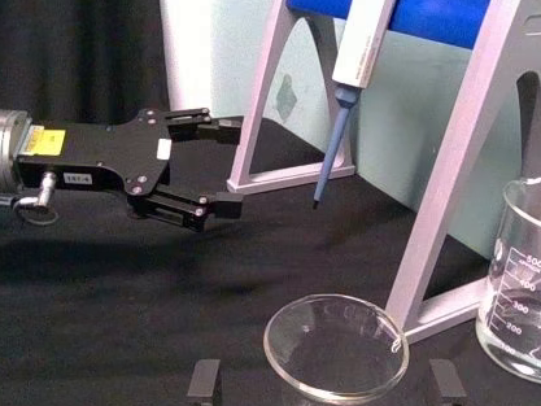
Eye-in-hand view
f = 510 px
Judging from the image, how far is the surface at column 247, row 119 from the surface at column 511, row 352? Measure in millimeters.
359 mm
How much is the distance from the surface at column 372, row 296 to the surface at column 254, row 262? Measure in millimeters.
110 mm
Need to know the nearer one: the surface at column 213, row 273 or the surface at column 247, row 119.
the surface at column 213, row 273
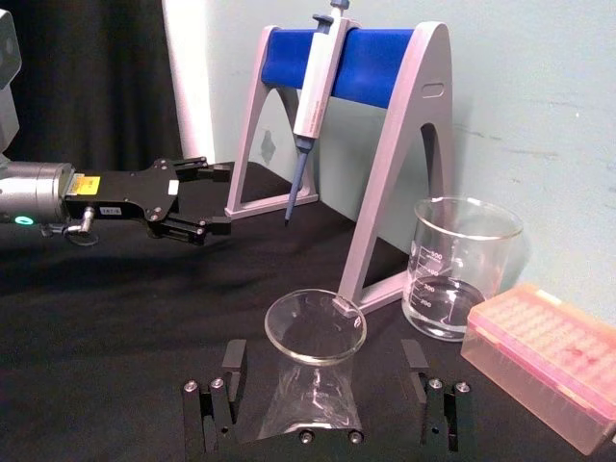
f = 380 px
Judging from the image, how far is the surface at column 591, row 159 from the surface at column 613, row 283? Measure in millimeters.
106 mm
How much is the distance from the surface at column 320, row 214 to the surface at column 45, row 275? Measure in millimeters.
387 mm
Need to know the nearer one: the surface at column 613, row 283 or the surface at column 346, row 203.
the surface at column 613, row 283
